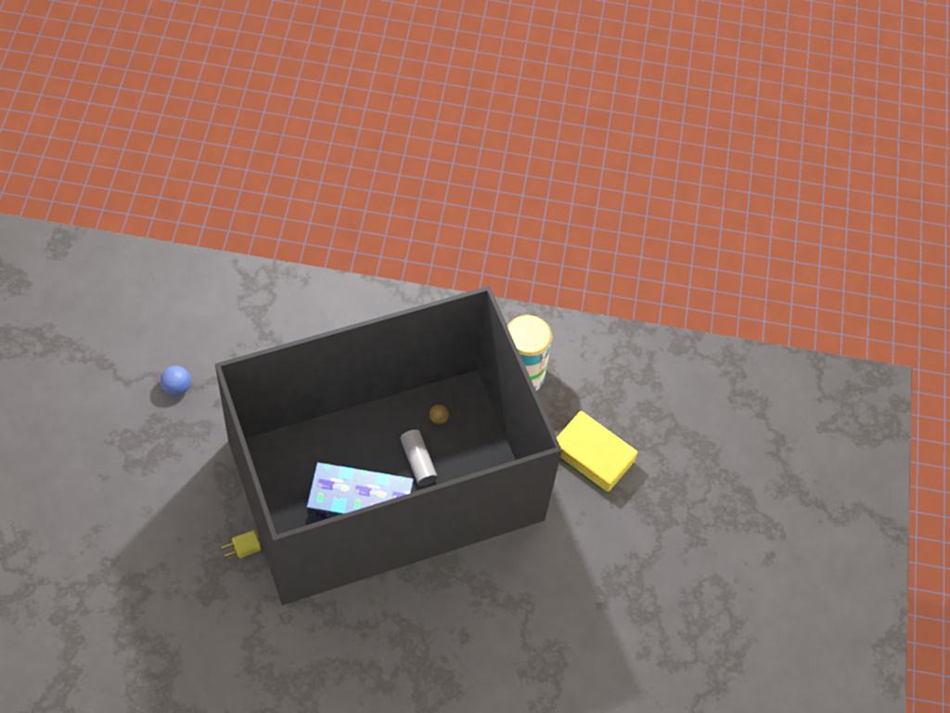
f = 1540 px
How much distance separates the camera from the ball @ (175, 381)?
Answer:
2.17 m
Distance of the sponge @ (595, 452) from the lens?
Answer:
2.16 m
Estimate the camera's range to the plug @ (244, 544).
Answer:
2.07 m
need distance the ball @ (175, 381) to the spot at (73, 447)
Answer:
0.17 m
